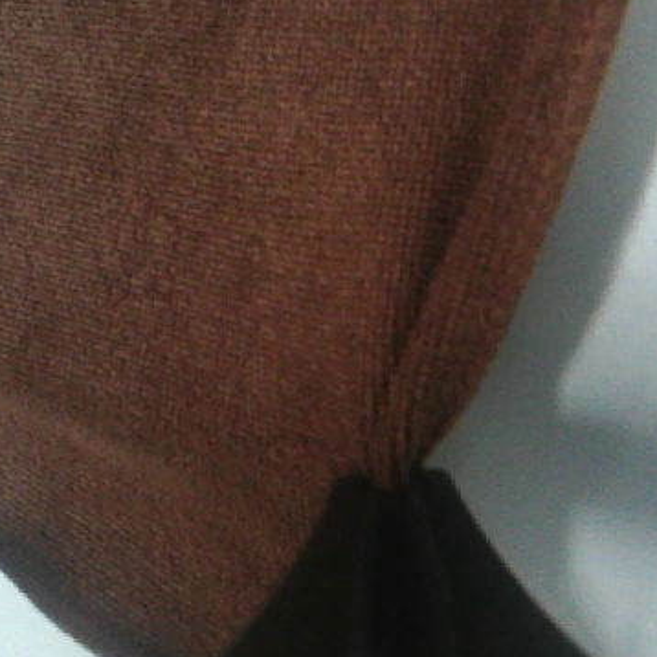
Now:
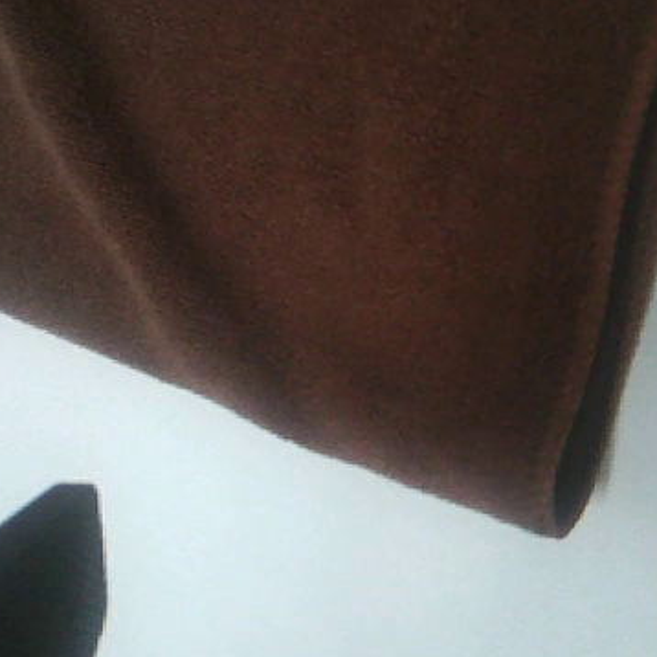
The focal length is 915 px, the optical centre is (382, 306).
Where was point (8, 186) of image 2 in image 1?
out of view
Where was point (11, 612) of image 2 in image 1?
on the gripper
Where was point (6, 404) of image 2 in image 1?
out of view
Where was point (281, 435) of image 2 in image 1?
out of view
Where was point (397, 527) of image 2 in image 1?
out of view
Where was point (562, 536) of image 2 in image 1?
out of view
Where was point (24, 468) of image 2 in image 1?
out of view
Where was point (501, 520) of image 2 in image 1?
out of view
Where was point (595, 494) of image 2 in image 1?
out of view
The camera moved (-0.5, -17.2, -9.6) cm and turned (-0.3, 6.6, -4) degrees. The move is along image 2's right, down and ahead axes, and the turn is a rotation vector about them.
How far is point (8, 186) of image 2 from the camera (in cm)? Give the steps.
Match in image 1: out of view, so can't triangulate
Depth ≈ 24.0 cm
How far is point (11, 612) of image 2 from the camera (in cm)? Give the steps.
Match in image 1: it moves with the camera, so can't triangulate
Depth ≈ 9.3 cm
